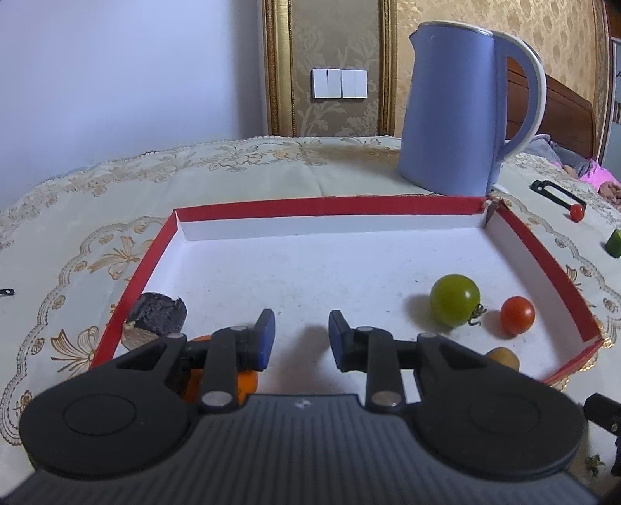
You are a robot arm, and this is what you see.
Question: Which lies at the greater depth: the spot at pixel x=413, y=199 or the spot at pixel x=487, y=363?
Answer: spot at pixel x=413, y=199

Question: What's nearer the camera in this picture, the spot at pixel x=300, y=64 or the spot at pixel x=276, y=293?
Answer: spot at pixel x=276, y=293

Question: Next, the distance between the spot at pixel x=300, y=64 and the spot at pixel x=448, y=163. (in inches) Just the number.
Answer: 22.8

